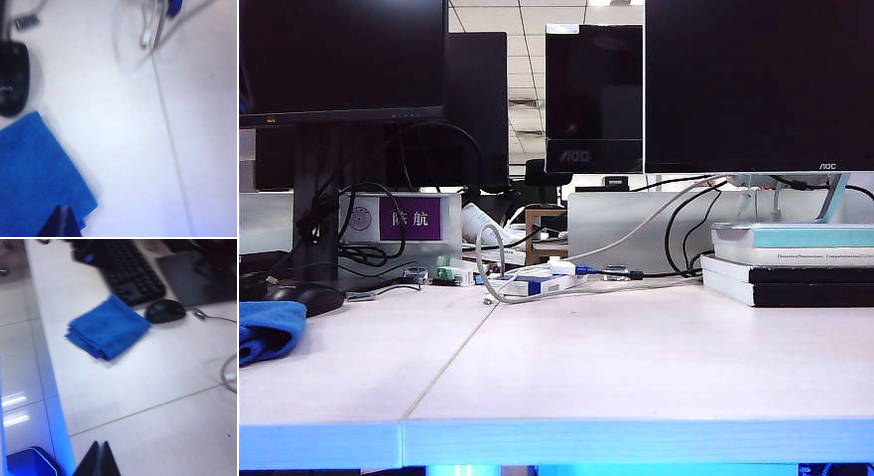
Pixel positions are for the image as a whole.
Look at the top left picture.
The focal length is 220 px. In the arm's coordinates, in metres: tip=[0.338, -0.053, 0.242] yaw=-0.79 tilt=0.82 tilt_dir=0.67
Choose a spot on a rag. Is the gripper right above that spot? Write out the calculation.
Rag: pixel (10, 180)
Spot straight below the gripper: (58, 196)
Error right in the image ≈ -0.059 m
Error up in the image ≈ 0.018 m
Image right, in the arm's axes = (cos(yaw), sin(yaw)) = (cos(-0.79), sin(-0.79)) = (0.704, -0.710)
Image up, in the arm's axes = (-sin(yaw), cos(yaw)) = (0.710, 0.704)
Move = error right × image right + error up × image up = -0.059 × (0.704, -0.710) + 0.018 × (0.710, 0.704) = (-0.029, 0.055) m
Goal = tip + move = (0.338, -0.053) + (-0.029, 0.055) = (0.309, 0.002) m
Distance to move = √((-0.029)² + 0.055²) = 0.062 m
Lined up (within 0.02 m)? 0.062 ≥ 0.02, so no
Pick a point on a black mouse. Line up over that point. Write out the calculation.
Black mouse: pixel (6, 77)
Spot straight below the gripper: (58, 196)
Error right in the image ≈ -0.074 m
Error up in the image ≈ 0.142 m
Image right, in the arm's axes = (cos(yaw), sin(yaw)) = (cos(-0.79), sin(-0.79)) = (0.704, -0.710)
Image up, in the arm's axes = (-sin(yaw), cos(yaw)) = (0.710, 0.704)
Move = error right × image right + error up × image up = -0.074 × (0.704, -0.710) + 0.142 × (0.710, 0.704) = (0.049, 0.153) m
Goal = tip + move = (0.338, -0.053) + (0.049, 0.153) = (0.387, 0.100) m
Distance to move = √(0.049² + 0.153²) = 0.161 m
Lined up before the move (within 0.02 m)? 0.161 ≥ 0.02, so no
